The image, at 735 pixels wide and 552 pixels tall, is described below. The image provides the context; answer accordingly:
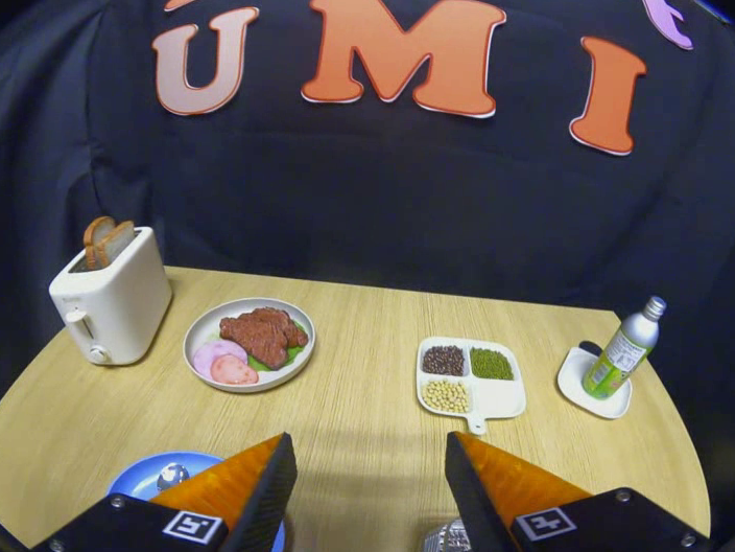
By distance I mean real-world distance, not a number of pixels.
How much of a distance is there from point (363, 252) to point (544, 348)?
17.74 inches

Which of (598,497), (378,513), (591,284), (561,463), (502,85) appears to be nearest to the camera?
(598,497)

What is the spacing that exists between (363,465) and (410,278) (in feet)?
1.727

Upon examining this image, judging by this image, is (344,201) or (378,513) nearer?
(378,513)

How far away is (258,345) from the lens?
18.86 inches

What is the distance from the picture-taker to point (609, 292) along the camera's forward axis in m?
0.683

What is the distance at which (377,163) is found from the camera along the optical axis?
2.131ft

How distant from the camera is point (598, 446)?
13.21 inches

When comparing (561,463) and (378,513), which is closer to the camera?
(378,513)

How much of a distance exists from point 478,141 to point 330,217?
0.363 m

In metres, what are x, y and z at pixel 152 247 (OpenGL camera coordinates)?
(-0.372, 0.065, -0.512)

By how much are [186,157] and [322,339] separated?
620 mm

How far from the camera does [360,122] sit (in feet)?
1.994

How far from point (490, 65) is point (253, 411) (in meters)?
0.754

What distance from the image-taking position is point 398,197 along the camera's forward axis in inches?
26.91

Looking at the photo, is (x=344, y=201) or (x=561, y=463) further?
(x=344, y=201)

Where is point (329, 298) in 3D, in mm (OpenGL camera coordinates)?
(-74, -49, -661)

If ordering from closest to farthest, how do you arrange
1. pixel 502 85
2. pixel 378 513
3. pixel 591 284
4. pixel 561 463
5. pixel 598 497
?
1. pixel 598 497
2. pixel 378 513
3. pixel 561 463
4. pixel 502 85
5. pixel 591 284

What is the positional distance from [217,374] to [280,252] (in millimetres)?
456

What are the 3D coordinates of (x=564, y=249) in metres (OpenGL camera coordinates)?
(0.429, 0.075, -0.661)

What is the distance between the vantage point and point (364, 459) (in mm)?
341

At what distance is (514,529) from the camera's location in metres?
0.058

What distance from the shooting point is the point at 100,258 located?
38.7 centimetres
